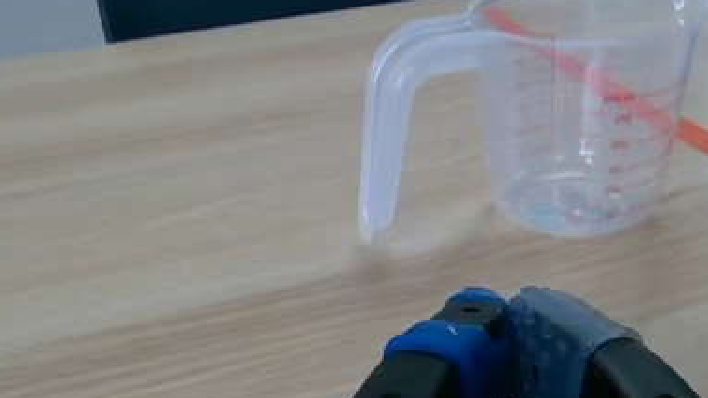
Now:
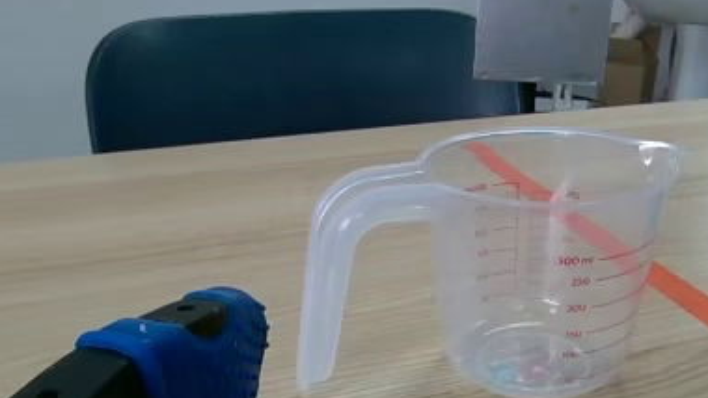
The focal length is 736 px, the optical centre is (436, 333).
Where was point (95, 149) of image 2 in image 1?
[110, 39]
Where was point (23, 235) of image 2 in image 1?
[68, 121]
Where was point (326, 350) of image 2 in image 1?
[387, 199]
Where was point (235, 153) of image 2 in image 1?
[255, 35]
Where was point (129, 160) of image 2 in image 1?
[154, 46]
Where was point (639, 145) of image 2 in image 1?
out of view
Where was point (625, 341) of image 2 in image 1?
[659, 180]
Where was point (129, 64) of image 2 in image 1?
out of view
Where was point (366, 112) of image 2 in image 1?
out of view
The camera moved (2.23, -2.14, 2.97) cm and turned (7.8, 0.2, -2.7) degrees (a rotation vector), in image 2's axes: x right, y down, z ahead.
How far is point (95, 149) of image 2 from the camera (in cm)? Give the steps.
Same point in image 1: (110, 39)
Lens distortion: small
Corrected for the turn = (110, 39) rotated by (-7.8, -0.2, 2.7) degrees = (133, 135)
Shift in x = 133 - 95 = 38 px
Pixels from centre = 133 - 436 = -303 px
Depth = (focal length * move right - pixels from centre * move ahead) / shift = (736 * 2.23 - (-303) * 2.97) / 38 = (1641.28 - (-899.91)) / 38 = 2541.19 / 38 = 66.9 cm
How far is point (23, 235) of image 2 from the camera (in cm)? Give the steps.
Same point in image 1: (68, 121)
Lens distortion: small
Corrected for the turn = (68, 121) rotated by (-7.8, -0.2, 2.7) degrees = (84, 209)
Shift in x = 84 - 23 = 61 px
Pixels from centre = 84 - 436 = -352 px
Depth = (focal length * move right - pixels from centre * move ahead) / shift = (736 * 2.23 - (-352) * 2.97) / 61 = (1641.28 - (-1045.44)) / 61 = 2686.72 / 61 = 44.0 cm
